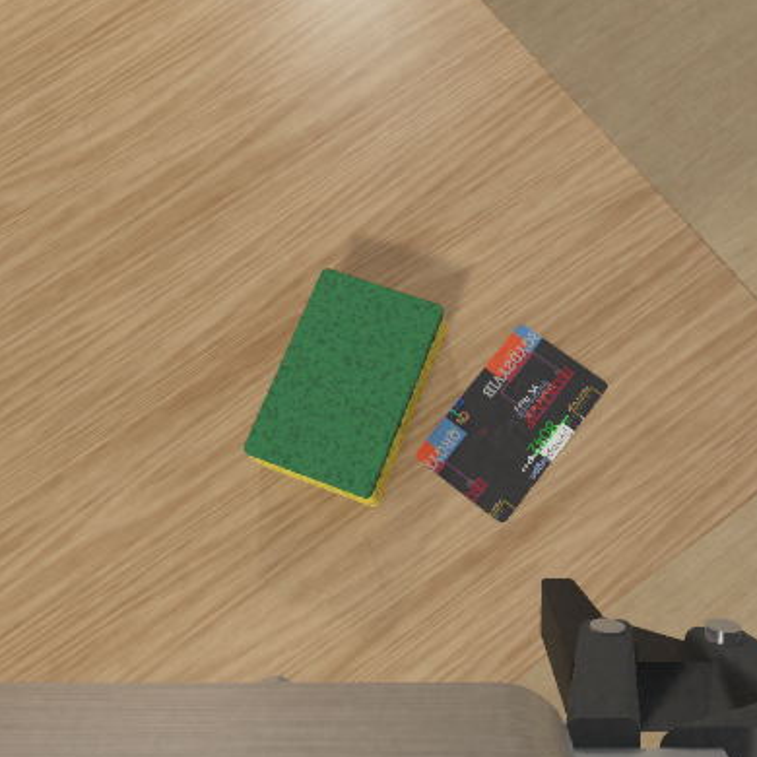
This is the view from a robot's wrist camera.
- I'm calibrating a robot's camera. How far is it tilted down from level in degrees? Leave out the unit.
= 72
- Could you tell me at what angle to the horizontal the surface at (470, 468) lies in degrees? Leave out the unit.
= 0
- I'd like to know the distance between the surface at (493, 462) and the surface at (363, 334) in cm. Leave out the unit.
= 9
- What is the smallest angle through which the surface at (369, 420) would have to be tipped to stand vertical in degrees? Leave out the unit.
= 90
